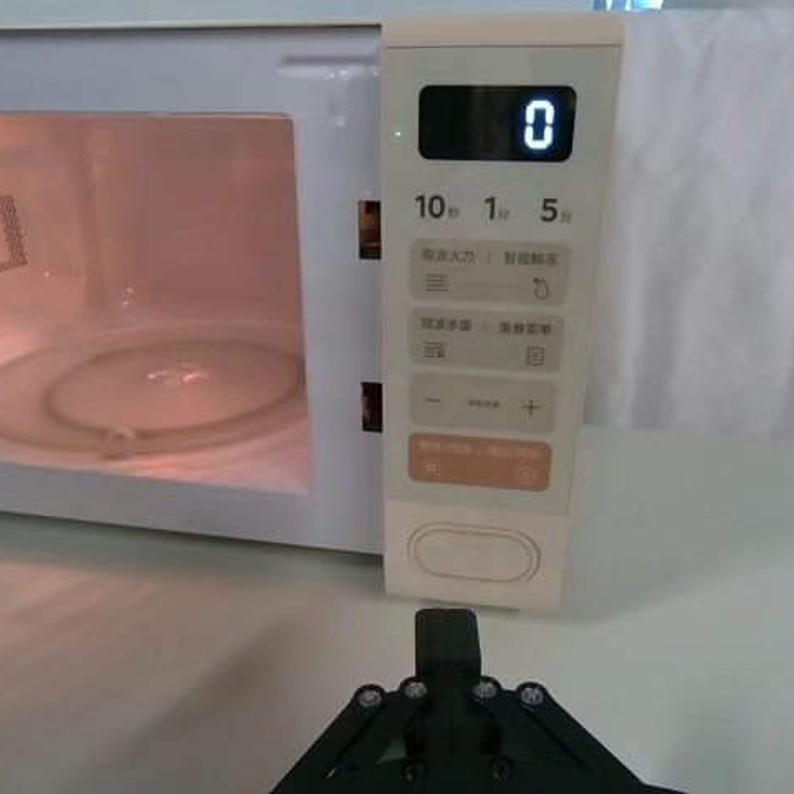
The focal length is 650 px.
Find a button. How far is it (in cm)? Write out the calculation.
Position in the image: (444, 550)
Edges: (409, 546), (539, 560)
Size in the image = √((539 - 409)² + (560 - 546)²) = 131 px
Actual size ≈ 5.8 cm
Depth = focal length · actual size / size in the image = 650 · 5.8 / 131 = 28.8 cm
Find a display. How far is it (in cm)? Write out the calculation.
Position in the image: (467, 123)
Edges: (419, 122), (572, 124)
Size in the image = √((572 - 419)² + (124 - 122)²) = 153 px
Actual size ≈ 5.2 cm
Depth = focal length · actual size / size in the image = 650 · 5.2 / 153 = 22.1 cm
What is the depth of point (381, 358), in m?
0.26
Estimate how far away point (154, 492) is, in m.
0.33
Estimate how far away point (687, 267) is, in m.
0.53
